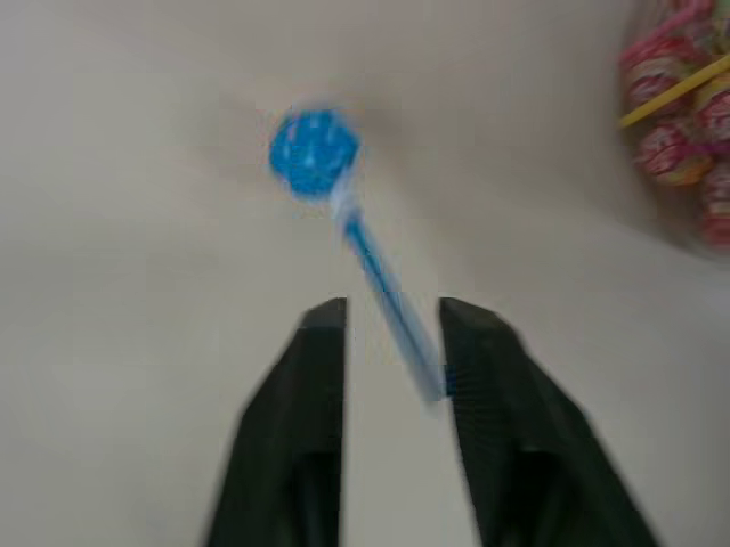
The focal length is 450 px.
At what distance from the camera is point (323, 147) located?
0.400ft

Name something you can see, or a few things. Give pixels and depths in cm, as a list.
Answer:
- small blue wrapped lollipop (315, 152): 12.2 cm

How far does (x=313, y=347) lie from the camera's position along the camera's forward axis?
7.6cm

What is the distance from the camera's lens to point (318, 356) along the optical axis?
74 millimetres

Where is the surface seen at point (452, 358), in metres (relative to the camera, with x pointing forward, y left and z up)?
(0.088, -0.018, -0.016)

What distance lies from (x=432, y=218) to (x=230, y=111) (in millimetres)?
70

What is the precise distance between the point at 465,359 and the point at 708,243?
148 mm

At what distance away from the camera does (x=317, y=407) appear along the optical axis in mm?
67

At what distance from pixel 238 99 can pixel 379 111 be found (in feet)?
0.143

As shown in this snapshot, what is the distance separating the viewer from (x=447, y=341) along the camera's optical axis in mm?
92

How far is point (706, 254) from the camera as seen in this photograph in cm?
17.4

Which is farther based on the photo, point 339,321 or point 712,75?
point 712,75

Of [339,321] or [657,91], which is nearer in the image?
[339,321]

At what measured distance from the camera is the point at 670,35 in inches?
5.85

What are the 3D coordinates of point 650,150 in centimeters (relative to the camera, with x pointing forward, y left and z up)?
(16.0, -10.6, 4.5)

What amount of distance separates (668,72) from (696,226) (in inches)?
2.38

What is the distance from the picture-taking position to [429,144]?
148 mm
